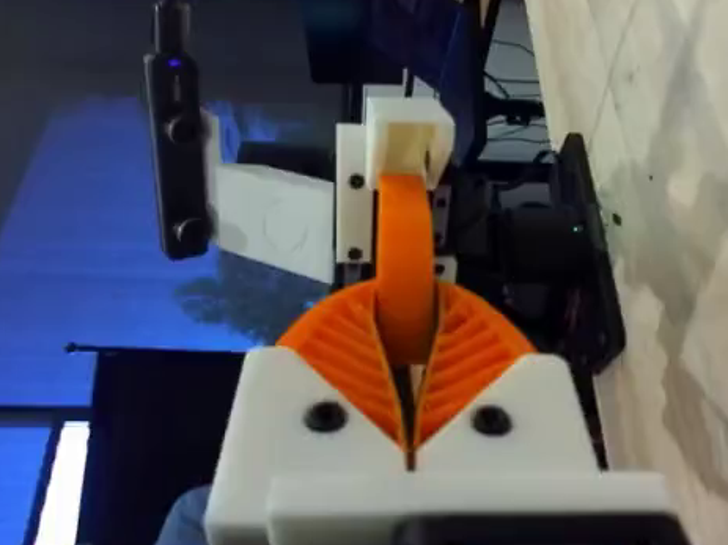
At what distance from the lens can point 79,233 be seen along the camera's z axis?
2702 mm

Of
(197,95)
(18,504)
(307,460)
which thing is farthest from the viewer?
(18,504)

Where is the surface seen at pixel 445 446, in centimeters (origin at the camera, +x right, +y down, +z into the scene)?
(1.5, 3.3, 10.8)

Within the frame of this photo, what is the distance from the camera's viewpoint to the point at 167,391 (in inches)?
63.00

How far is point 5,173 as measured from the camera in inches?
111.21

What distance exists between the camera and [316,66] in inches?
82.81

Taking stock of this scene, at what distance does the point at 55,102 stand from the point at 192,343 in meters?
1.521

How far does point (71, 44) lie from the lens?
10.377ft

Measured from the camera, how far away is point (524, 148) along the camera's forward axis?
2603 mm

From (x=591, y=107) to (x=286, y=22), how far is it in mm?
3052

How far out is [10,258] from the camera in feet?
8.684

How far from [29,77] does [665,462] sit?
3.518 m

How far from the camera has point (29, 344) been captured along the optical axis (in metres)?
2.490

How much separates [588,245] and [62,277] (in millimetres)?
2646

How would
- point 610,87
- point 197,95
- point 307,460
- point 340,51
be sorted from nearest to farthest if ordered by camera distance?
point 307,460, point 197,95, point 610,87, point 340,51

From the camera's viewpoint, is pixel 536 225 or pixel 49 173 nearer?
pixel 536 225

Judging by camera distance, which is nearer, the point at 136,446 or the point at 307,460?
the point at 307,460

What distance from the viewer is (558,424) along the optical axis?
0.112m

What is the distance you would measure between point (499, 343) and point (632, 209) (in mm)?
296

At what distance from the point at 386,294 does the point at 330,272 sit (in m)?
0.174

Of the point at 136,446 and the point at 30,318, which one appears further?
the point at 30,318

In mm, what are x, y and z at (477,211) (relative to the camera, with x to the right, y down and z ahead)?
(71, -39, 358)

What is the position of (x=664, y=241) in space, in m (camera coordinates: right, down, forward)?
(0.185, -0.019, 0.343)
